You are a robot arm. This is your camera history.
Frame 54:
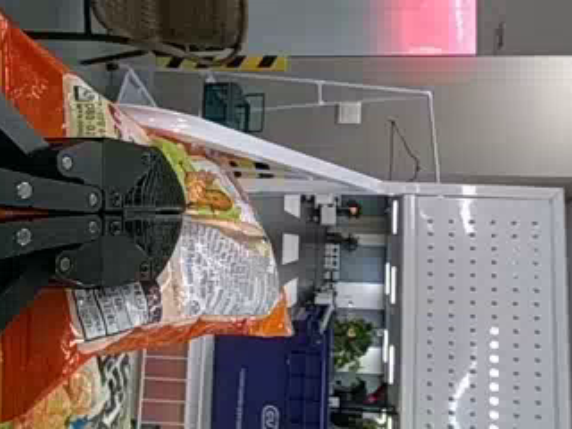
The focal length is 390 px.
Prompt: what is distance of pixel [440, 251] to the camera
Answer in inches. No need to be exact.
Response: 18

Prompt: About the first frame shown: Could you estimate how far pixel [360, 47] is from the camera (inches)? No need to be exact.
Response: 89

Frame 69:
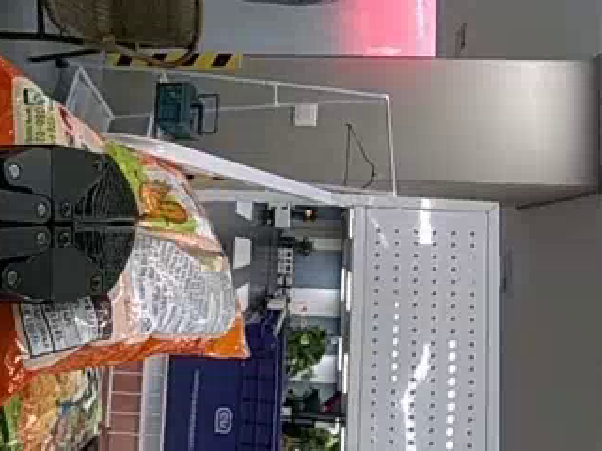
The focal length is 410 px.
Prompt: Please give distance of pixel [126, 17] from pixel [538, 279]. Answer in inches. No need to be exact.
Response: 108

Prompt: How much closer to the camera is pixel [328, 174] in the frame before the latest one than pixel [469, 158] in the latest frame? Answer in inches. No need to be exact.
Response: 73

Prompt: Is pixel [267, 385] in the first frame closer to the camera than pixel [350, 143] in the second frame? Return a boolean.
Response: True

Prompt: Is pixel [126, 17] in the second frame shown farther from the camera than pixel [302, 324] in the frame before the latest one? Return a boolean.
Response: True

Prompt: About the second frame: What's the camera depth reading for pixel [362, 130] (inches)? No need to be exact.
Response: 88

